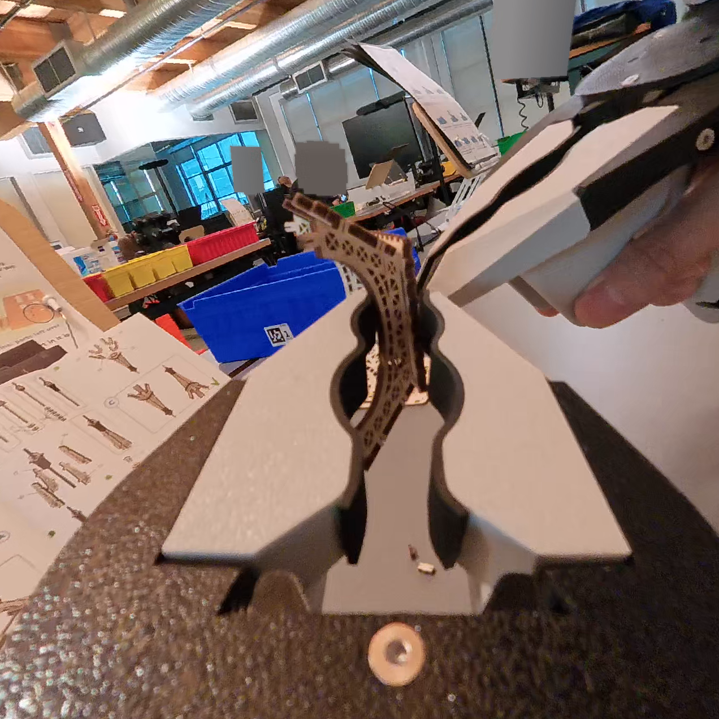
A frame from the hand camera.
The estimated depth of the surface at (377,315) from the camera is 127 millimetres.
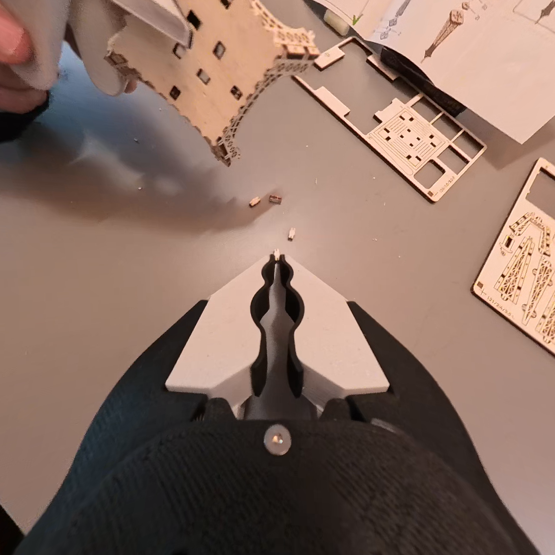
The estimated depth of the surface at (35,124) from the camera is 160 millimetres.
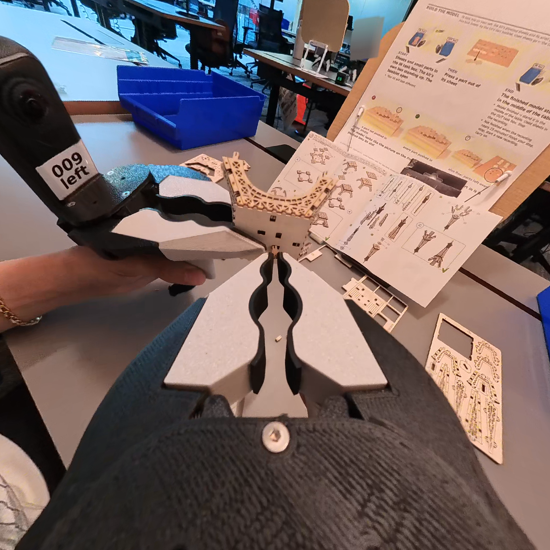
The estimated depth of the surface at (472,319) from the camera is 371 millimetres.
